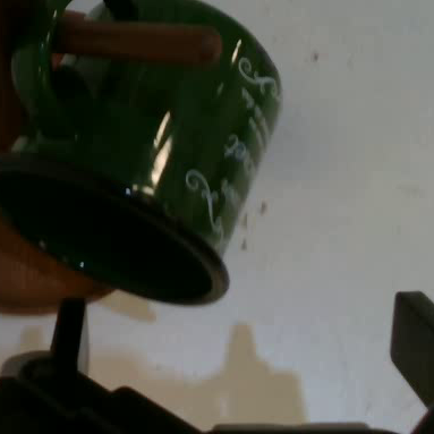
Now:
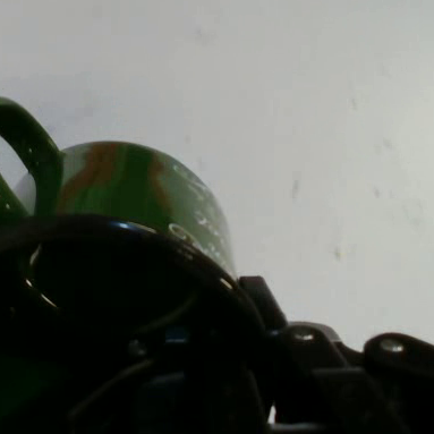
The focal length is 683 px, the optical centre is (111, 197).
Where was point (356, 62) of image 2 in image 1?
out of view
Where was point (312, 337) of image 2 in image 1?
on the gripper
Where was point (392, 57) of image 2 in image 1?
out of view
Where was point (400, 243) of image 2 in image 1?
out of view
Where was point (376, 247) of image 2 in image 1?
out of view
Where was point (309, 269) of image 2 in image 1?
out of view
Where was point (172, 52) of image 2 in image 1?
out of view
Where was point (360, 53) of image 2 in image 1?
out of view
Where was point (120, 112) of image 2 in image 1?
out of view
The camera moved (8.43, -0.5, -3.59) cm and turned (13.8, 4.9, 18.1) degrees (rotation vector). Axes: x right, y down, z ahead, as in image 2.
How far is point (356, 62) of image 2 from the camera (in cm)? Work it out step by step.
Match in image 1: out of view, so can't triangulate
Depth by eye ≈ 43.4 cm
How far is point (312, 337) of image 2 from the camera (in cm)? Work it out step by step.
Match in image 1: it moves with the camera, so can't triangulate
Depth by eye ≈ 13.9 cm
